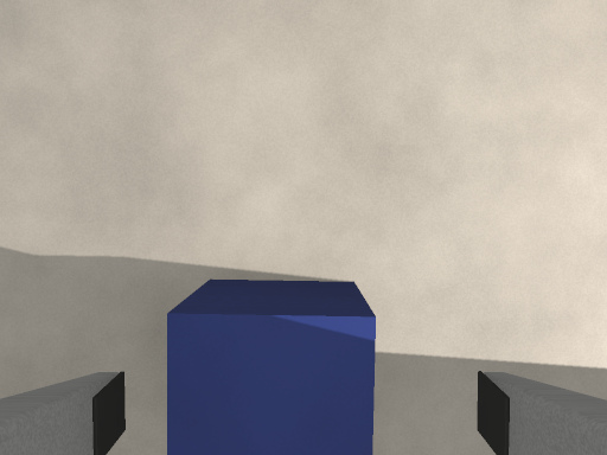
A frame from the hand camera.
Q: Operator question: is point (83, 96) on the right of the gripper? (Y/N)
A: N
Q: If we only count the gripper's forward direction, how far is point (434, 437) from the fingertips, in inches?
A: Around 2.2 inches
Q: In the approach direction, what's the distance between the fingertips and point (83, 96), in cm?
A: Around 5.7 centimeters
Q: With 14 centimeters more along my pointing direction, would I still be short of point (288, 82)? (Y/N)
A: N
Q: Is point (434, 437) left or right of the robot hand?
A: Right
